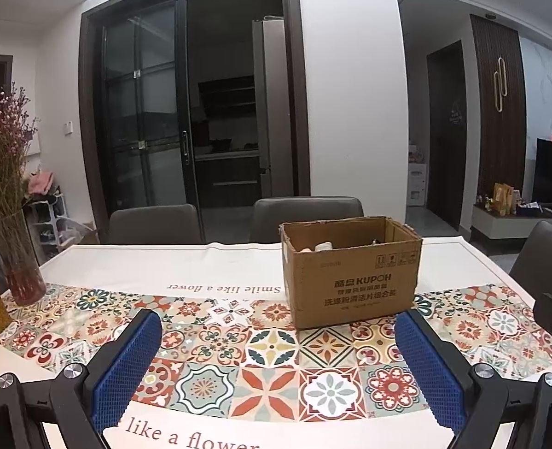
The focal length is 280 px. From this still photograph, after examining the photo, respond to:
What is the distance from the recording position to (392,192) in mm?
1592

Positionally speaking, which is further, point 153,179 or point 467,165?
point 467,165

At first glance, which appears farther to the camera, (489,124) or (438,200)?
(438,200)

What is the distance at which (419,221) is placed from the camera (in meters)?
3.024

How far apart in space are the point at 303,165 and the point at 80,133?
157.2 cm

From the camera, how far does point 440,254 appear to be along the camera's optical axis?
700 millimetres

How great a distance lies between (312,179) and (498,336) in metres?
1.342

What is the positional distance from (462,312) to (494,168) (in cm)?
252.5

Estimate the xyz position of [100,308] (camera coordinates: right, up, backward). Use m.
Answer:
(-0.406, -0.190, -0.543)

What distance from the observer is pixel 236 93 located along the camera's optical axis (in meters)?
3.440

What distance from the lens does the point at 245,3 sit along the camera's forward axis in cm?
198.3

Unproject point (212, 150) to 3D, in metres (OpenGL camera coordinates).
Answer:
(-0.882, 1.021, -3.778)

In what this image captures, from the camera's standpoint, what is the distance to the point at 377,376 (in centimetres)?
35.3

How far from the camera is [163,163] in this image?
5.783 ft

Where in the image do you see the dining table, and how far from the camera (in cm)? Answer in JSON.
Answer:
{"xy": [443, 254], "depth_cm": 69.9}

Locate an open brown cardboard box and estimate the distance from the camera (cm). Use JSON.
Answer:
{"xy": [351, 272], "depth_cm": 44.1}

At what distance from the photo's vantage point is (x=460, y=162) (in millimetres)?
2572

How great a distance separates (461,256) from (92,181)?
2.180 meters
